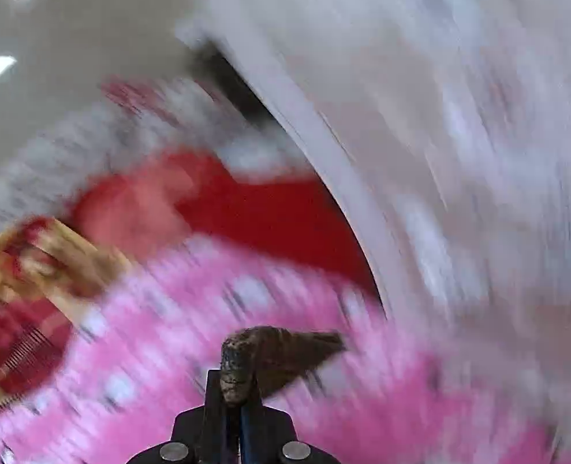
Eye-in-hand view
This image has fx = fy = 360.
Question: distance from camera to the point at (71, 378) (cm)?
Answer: 43.1 cm.

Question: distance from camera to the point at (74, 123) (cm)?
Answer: 85.2 cm.

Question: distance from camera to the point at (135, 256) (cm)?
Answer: 73.7 cm.

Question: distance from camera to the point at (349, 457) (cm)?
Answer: 23.8 cm.

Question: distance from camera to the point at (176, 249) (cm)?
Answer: 52.8 cm.

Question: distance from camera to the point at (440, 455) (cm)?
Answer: 21.8 cm.

